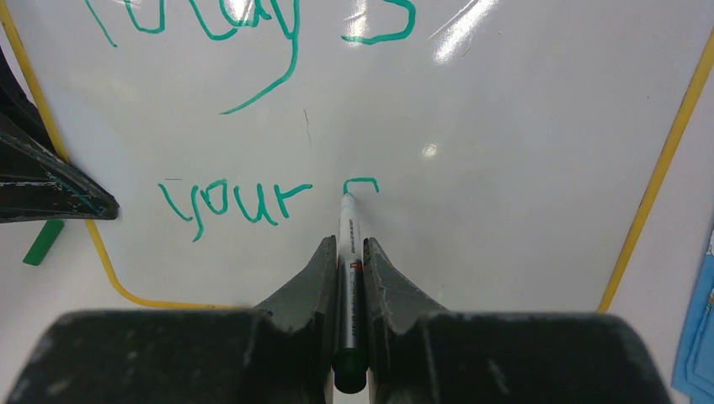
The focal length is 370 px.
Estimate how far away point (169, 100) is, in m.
0.204
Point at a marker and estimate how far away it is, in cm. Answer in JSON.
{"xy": [350, 362], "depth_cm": 9.0}
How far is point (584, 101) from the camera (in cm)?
18.3
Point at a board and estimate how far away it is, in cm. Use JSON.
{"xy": [489, 107], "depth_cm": 18.9}
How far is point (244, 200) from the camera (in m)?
0.230
